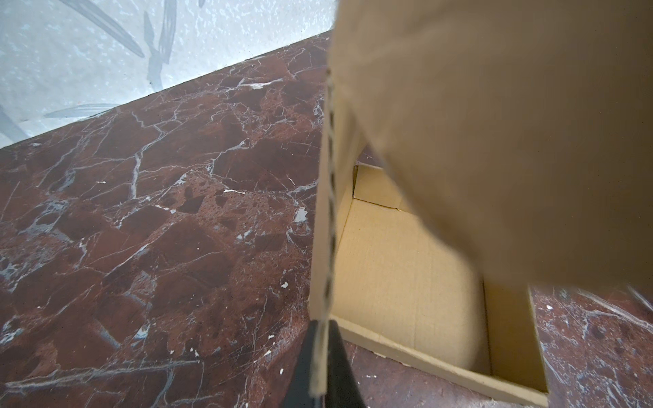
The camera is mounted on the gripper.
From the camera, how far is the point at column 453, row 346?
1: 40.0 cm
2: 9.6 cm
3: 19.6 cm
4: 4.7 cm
3
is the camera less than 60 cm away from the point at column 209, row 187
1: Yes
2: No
1
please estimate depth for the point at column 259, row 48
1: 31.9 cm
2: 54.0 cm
2
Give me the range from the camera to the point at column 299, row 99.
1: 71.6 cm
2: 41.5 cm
2
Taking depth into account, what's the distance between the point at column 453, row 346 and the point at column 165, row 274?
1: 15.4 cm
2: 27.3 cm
2
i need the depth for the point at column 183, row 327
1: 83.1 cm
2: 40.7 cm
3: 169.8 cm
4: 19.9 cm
4
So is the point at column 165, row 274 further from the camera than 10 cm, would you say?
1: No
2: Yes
2
